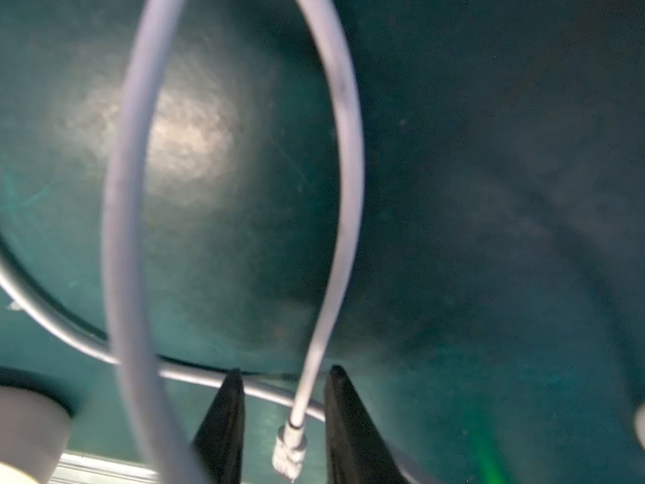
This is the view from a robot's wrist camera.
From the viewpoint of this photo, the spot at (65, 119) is 5.8 cm away.
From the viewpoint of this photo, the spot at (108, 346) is 10.8 cm away.
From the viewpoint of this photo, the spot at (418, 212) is 7.4 cm away.
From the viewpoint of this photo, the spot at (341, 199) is 6.8 cm away.
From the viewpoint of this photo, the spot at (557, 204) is 7.3 cm away.
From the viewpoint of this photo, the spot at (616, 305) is 9.2 cm away.
